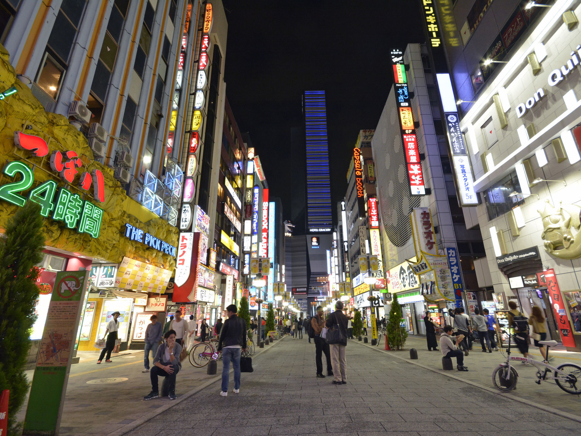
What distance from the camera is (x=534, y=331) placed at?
8.97 meters

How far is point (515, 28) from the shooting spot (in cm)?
1581

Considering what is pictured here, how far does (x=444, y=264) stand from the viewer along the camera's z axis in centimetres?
2304

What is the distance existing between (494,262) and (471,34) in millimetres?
15690

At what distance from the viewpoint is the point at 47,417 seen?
4.79 meters

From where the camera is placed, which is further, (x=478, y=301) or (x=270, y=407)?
(x=478, y=301)

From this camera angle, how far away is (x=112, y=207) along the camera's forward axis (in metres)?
14.1

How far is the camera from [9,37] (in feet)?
32.1

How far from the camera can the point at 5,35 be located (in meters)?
9.85

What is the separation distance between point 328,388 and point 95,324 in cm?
1618

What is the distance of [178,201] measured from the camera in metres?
21.8

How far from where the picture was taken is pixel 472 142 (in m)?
20.0

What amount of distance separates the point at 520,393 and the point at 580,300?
373 inches

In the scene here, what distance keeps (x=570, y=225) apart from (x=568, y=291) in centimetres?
296

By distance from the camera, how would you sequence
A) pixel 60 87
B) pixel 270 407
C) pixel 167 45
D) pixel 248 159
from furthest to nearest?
pixel 248 159 > pixel 167 45 > pixel 60 87 > pixel 270 407

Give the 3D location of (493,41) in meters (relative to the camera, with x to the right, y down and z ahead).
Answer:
(12.29, -10.66, 17.90)

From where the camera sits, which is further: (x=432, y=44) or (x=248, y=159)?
(x=248, y=159)

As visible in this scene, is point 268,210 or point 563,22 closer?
point 563,22

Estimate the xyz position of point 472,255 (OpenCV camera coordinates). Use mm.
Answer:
(16276, 3317, 26541)

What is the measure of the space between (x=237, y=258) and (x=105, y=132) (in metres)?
33.8

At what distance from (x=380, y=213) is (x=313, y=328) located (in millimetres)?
35841

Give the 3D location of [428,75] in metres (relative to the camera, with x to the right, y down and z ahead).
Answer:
(14.68, -15.09, 31.78)

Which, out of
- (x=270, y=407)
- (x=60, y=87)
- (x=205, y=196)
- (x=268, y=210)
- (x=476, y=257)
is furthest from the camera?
(x=268, y=210)
